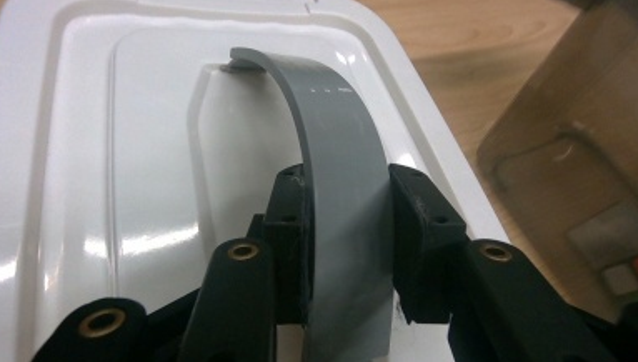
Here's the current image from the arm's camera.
(1) Find the distance between the grey arched handle at (340, 150) and the camera. Answer in millimetres.
Solution: 93 mm
(2) Would you say the surface at (483, 170) or the surface at (9, 251) is farther from the camera?
Solution: the surface at (483, 170)
(3) How distant is the surface at (482, 125) from the grey arched handle at (340, 150) in millimetres?
Solution: 210 mm
(4) quick q: the surface at (558, 95) farther from cam than the surface at (393, 282)? Reply YES or NO.
Solution: YES
